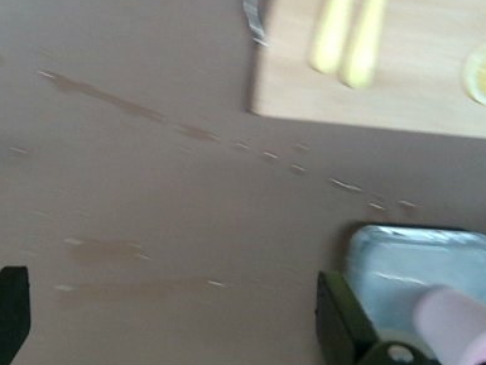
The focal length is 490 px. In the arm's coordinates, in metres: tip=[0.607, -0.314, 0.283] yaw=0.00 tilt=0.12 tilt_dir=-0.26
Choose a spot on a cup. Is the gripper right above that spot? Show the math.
Cup: pixel (484, 335)
Spot straight below the gripper: (157, 144)
Error right in the image ≈ 0.248 m
Error up in the image ≈ -0.141 m
Image right, in the arm's axes = (cos(yaw), sin(yaw)) = (cos(0.00), sin(0.00)) = (1.000, 0.000)
Image up, in the arm's axes = (-sin(yaw), cos(yaw)) = (0.000, 1.000)
Move = error right * image right + error up * image up = 0.248 * (1.000, 0.000) + (-0.141) * (0.000, 1.000) = (0.248, -0.141) m
New position = tip + move = (0.607, -0.314) + (0.248, -0.141) = (0.855, -0.455) m
Distance to move = sqrt(0.248^2 + (-0.141)^2) = 0.285 m
Lined up (within 0.02 m)? 0.285 >= 0.02, so no
